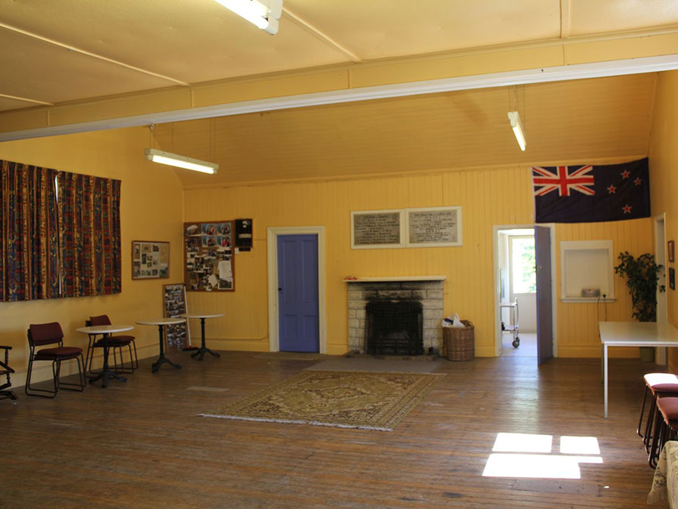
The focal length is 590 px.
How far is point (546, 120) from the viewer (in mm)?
8225

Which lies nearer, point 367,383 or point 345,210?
point 367,383

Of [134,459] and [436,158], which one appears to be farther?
[436,158]

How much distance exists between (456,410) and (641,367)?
135 inches

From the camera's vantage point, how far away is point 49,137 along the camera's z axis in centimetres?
802

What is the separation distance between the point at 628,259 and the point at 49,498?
7.69m

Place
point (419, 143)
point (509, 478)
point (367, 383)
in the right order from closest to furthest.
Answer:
point (509, 478) < point (367, 383) < point (419, 143)

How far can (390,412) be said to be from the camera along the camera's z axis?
234 inches

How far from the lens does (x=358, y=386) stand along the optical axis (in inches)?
286

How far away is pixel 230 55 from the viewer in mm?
4176

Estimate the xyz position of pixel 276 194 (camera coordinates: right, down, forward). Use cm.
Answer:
(-109, -104, 1033)

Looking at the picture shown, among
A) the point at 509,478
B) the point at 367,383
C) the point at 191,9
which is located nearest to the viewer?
the point at 191,9

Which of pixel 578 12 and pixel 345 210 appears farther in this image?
pixel 345 210

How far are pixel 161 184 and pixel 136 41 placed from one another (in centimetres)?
663

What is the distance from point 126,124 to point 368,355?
5.65 metres

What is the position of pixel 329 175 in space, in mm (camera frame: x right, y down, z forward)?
(-166, -1321, 9978)

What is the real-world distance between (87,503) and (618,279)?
7.60 m

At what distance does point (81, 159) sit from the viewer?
8530mm

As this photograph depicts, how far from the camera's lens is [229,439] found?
5181 millimetres

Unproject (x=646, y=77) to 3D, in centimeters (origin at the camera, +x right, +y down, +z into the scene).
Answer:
(388, -223, 746)

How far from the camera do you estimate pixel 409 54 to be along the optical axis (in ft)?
14.0

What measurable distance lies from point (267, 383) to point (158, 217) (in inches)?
159

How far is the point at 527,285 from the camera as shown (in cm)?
1214
